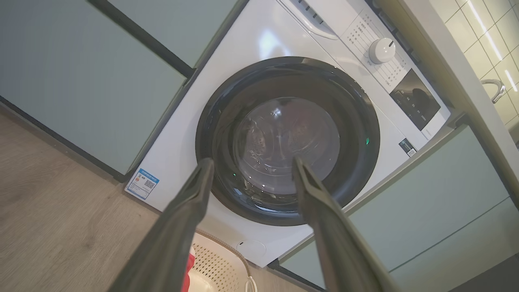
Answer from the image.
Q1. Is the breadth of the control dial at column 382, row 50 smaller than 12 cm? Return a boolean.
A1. True

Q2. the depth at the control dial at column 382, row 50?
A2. 43.8 cm.

